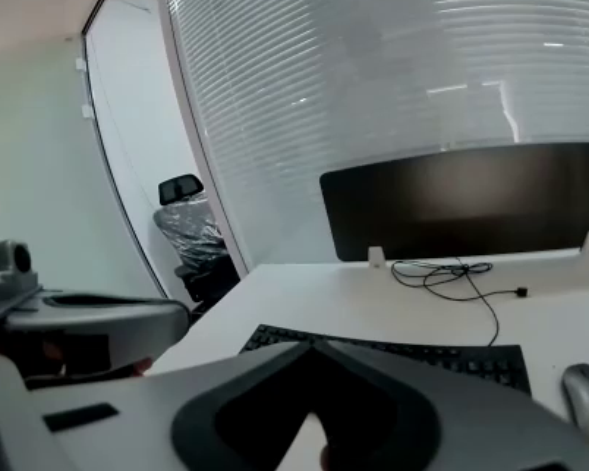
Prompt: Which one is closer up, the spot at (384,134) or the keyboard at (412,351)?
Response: keyboard at (412,351)

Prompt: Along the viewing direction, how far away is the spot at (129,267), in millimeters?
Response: 1251

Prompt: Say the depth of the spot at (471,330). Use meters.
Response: 0.281

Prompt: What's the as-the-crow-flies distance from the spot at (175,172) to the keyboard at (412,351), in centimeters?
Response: 207.0

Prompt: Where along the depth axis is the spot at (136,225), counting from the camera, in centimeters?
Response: 148.7

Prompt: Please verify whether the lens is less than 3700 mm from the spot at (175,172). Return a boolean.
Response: True

